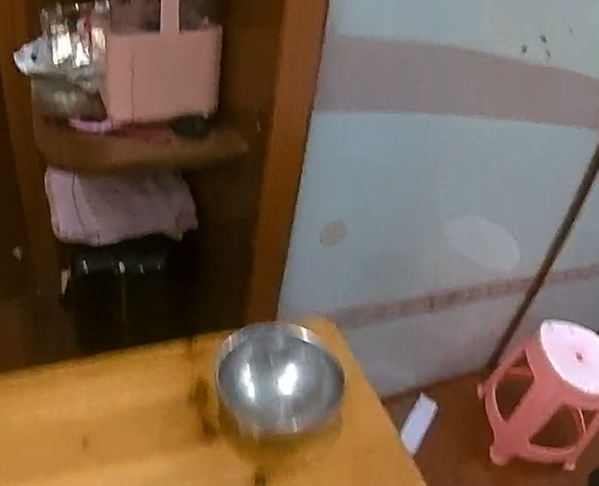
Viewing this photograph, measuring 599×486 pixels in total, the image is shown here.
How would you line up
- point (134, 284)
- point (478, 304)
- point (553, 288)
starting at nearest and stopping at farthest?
1. point (134, 284)
2. point (478, 304)
3. point (553, 288)

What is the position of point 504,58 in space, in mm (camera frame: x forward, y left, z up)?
(810, -340, 316)

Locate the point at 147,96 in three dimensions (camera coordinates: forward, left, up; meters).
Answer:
(0.779, 0.222, 0.231)

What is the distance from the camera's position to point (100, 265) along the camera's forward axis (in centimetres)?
99.8

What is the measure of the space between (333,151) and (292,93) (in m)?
0.14

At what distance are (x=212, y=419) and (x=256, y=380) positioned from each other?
0.06 m

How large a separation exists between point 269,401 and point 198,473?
0.09m

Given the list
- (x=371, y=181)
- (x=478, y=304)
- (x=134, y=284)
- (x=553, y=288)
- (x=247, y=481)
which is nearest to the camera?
(x=247, y=481)

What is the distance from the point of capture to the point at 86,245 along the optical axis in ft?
3.32

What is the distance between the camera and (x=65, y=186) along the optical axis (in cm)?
102.6

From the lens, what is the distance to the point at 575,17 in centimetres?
81.1

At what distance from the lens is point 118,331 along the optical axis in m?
1.10

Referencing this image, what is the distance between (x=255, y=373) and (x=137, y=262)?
638mm

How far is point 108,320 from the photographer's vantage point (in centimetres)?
107.5

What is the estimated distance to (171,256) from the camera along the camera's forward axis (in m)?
1.07

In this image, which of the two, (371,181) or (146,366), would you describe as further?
(371,181)

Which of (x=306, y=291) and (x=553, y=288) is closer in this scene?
(x=306, y=291)

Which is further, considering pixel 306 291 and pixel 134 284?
pixel 134 284

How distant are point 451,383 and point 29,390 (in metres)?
1.24

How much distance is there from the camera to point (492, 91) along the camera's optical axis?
2.777ft

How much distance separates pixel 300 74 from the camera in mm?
668

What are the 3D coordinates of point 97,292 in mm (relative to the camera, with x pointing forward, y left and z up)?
(1026, 405, -92)

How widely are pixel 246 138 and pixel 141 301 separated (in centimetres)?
47.1
